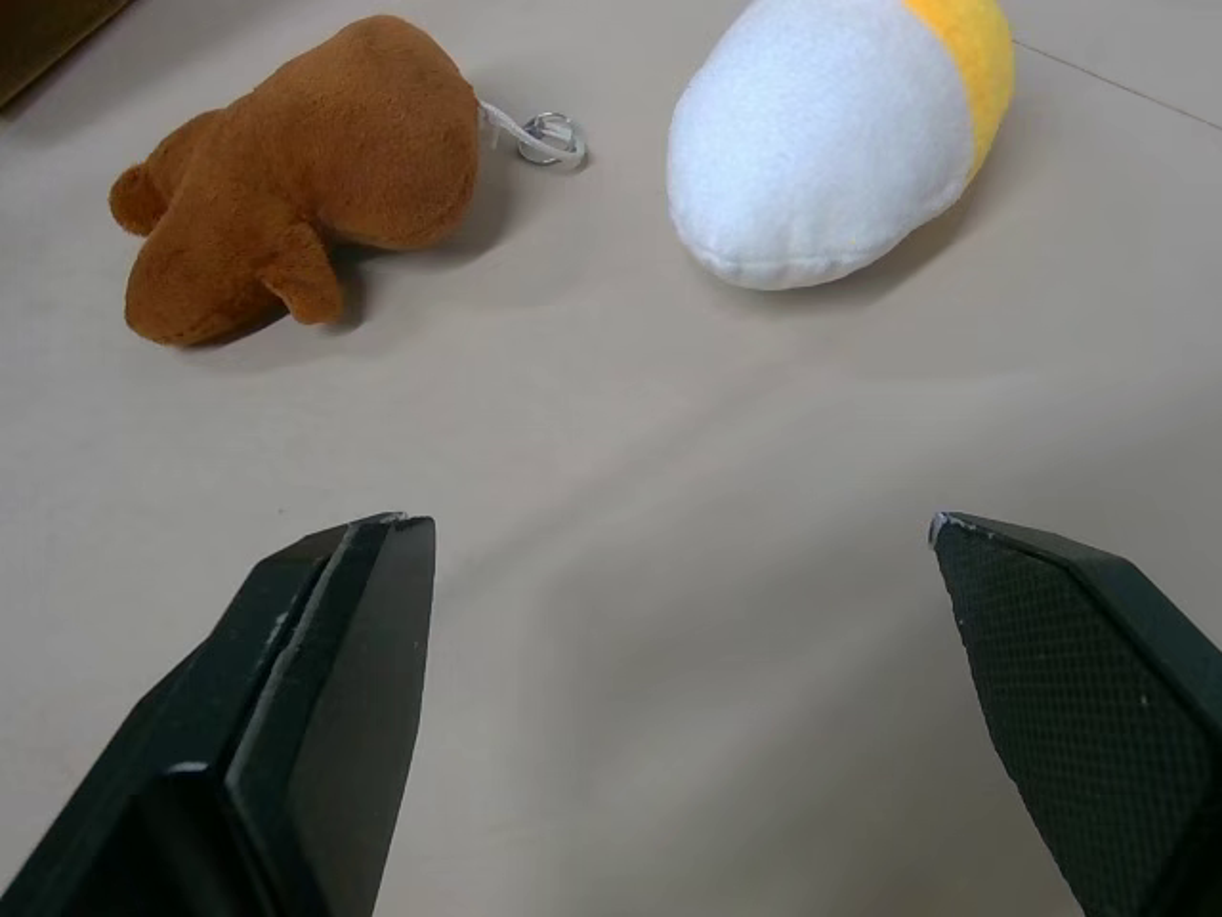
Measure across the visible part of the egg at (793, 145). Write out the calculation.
Real size ≈ 6.8 cm
Edge pixels: (667, 145), (991, 145)
Size in pixels = 991 - 667 = 324 px
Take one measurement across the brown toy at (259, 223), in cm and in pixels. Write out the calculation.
Real size ≈ 10.7 cm
Edge pixels: (124, 312), (470, 85)
Size in pixels = √((470 - 124)² + (312 - 85)²) = 414 px
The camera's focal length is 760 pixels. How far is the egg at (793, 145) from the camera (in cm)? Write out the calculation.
Distance = focal length × real size / size in pixels = 760 × 6.8 / 324 = 16.0 cm
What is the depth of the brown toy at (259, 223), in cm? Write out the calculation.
Distance = focal length × real size / size in pixels = 760 × 10.7 / 414 = 19.6 cm
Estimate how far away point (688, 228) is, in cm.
16.5
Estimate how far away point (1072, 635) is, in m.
0.073
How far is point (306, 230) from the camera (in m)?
0.185
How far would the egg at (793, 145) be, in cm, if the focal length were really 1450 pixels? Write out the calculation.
Distance = focal length × real size / size in pixels = 1450 × 6.8 / 324 = 30.4 cm
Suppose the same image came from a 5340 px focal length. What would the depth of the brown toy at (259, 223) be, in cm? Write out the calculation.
Distance = focal length × real size / size in pixels = 5340 × 10.7 / 414 = 138.0 cm
